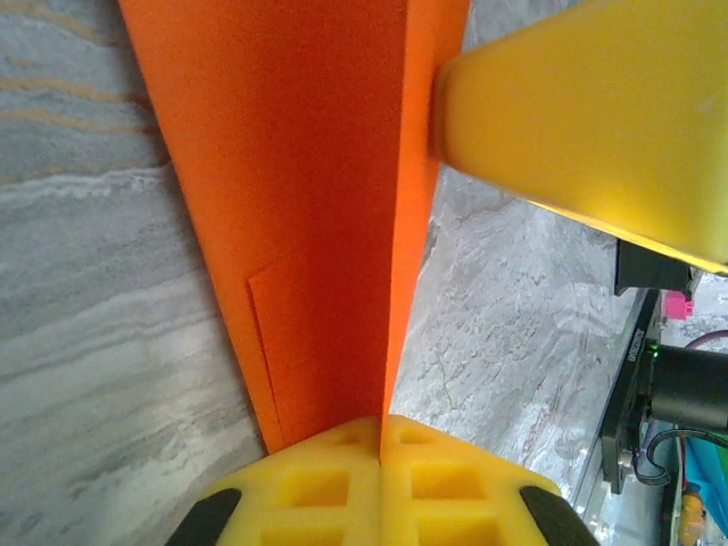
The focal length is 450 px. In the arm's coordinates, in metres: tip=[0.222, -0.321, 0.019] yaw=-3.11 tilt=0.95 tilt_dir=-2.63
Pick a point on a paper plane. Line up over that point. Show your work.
Paper plane: pixel (307, 216)
Spot straight below the gripper: (352, 433)
Gap right in the picture ~ -0.024 m
Gap up in the picture ~ 0.045 m
Picture right, in the arm's axes = (cos(yaw), sin(yaw)) = (cos(-3.11), sin(-3.11)) = (-1.000, -0.032)
Picture up, in the arm's axes = (-sin(yaw), cos(yaw)) = (0.032, -1.000)
Move = gap right * picture right + gap up * picture up = -0.024 * (-1.000, -0.032) + 0.045 * (0.032, -1.000) = (0.025, -0.044) m
New position = tip + move = (0.222, -0.321) + (0.025, -0.044) = (0.247, -0.365) m
Distance to move = sqrt(0.025**2 + (-0.044)**2) = 0.051 m
Lined up before the move (within 0.02 m)? 0.051 >= 0.02, so no
